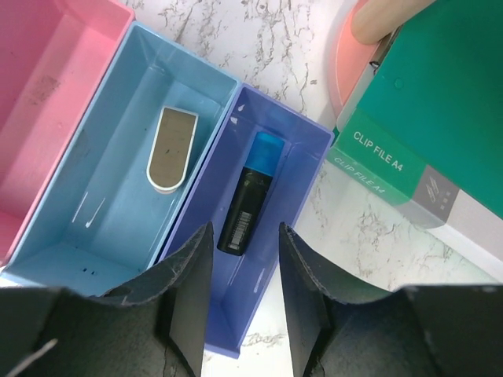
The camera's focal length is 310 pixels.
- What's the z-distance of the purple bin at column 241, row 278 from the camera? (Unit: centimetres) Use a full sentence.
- In this image, the depth of the purple bin at column 241, row 278 is roughly 25.5 cm.
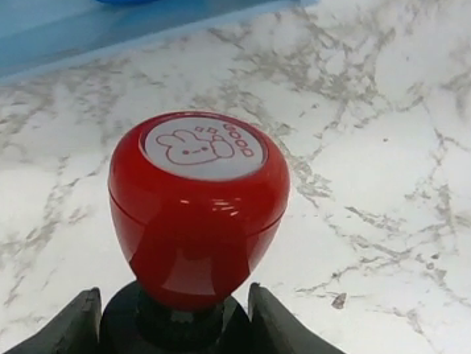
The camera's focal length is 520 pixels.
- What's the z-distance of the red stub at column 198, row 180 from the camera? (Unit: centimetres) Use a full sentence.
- In this image, the depth of the red stub at column 198, row 180 is roughly 9.0 cm.
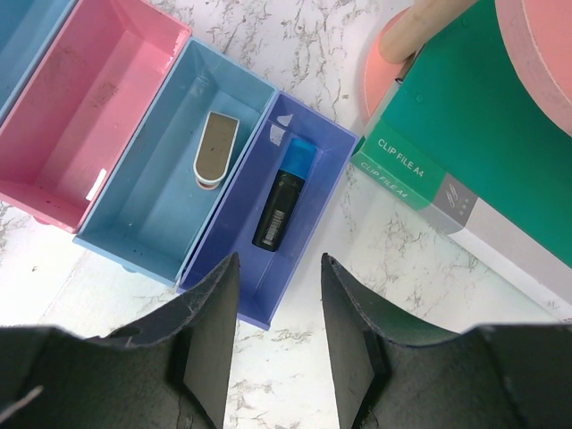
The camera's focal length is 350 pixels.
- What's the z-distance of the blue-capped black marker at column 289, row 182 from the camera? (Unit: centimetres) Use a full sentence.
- In this image, the depth of the blue-capped black marker at column 289, row 182 is roughly 31.9 cm.
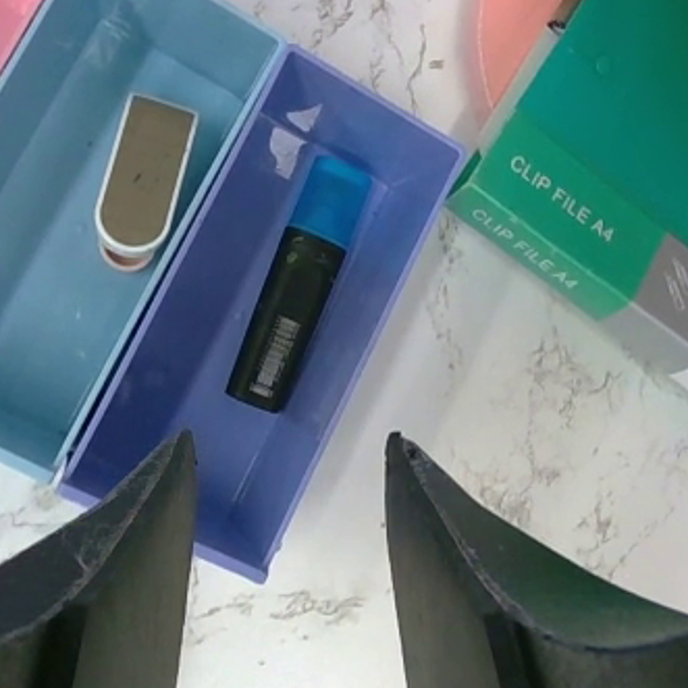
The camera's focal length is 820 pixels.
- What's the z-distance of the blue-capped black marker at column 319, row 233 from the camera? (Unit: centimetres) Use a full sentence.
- In this image, the depth of the blue-capped black marker at column 319, row 233 is roughly 32.9 cm.
